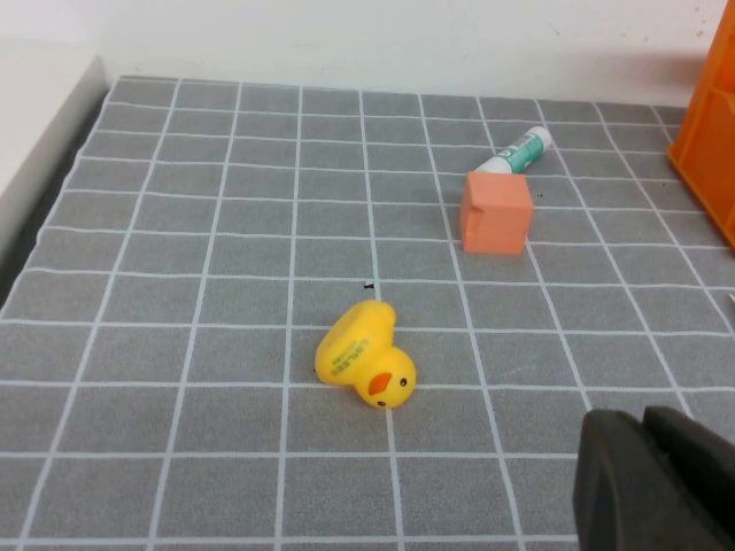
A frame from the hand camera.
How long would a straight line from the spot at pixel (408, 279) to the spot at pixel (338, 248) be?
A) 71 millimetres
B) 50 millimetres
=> B) 50 millimetres
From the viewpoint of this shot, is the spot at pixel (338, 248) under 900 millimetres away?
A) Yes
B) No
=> A) Yes
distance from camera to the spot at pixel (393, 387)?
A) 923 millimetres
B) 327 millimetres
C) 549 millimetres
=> B) 327 millimetres
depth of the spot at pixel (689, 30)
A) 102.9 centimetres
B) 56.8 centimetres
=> B) 56.8 centimetres
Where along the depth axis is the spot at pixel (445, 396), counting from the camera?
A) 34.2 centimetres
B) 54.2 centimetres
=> A) 34.2 centimetres
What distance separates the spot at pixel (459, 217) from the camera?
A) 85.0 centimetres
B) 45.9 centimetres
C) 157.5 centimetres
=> B) 45.9 centimetres
